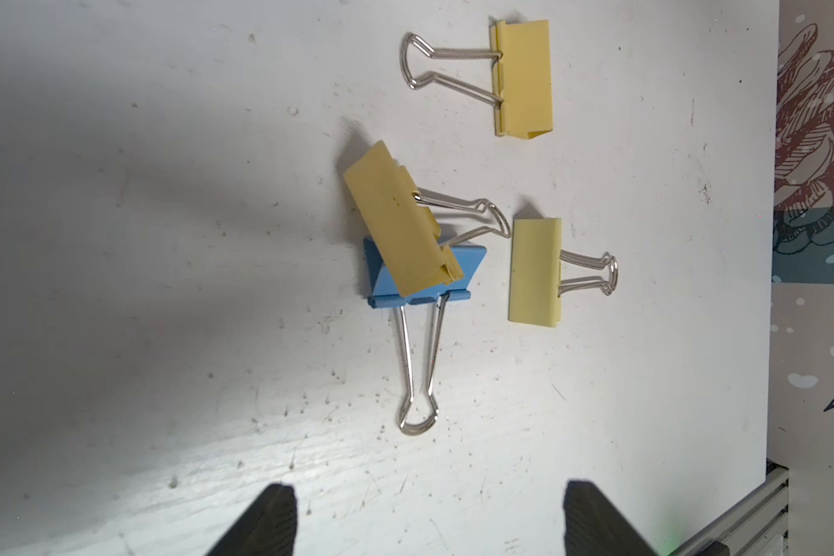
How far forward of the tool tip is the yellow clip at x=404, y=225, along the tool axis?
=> approx. 7.2 centimetres
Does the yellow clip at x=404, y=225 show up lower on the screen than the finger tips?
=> no
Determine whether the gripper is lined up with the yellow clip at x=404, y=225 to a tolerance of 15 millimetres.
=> no
